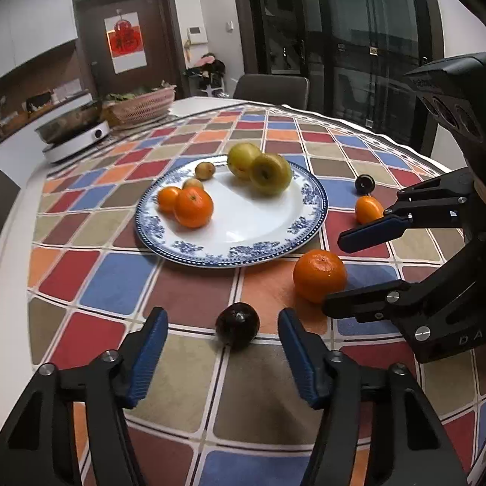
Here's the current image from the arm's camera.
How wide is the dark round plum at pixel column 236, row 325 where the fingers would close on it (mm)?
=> 29 mm
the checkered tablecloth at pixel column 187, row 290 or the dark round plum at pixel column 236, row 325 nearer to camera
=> Looks like the dark round plum.
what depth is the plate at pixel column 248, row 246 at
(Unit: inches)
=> That's 7.8 in.
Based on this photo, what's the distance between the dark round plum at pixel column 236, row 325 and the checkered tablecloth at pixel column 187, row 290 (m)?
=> Roughly 0.063 m.
